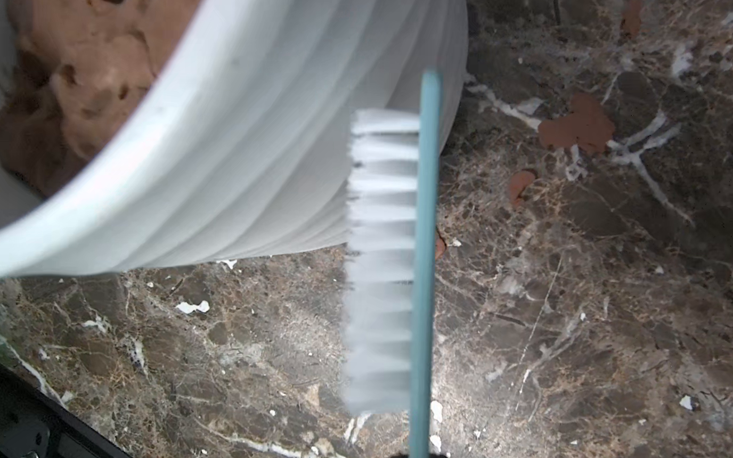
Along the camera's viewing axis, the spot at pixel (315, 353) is 247 mm out.
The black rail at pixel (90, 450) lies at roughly 326 mm from the camera.
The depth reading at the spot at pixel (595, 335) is 184 mm.
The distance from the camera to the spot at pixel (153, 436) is 300 mm.
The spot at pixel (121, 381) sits 311 mm from the camera.
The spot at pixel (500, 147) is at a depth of 207 mm.
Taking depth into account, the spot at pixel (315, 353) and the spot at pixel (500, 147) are 173 mm apart.
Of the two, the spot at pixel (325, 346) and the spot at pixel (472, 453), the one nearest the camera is the spot at pixel (472, 453).
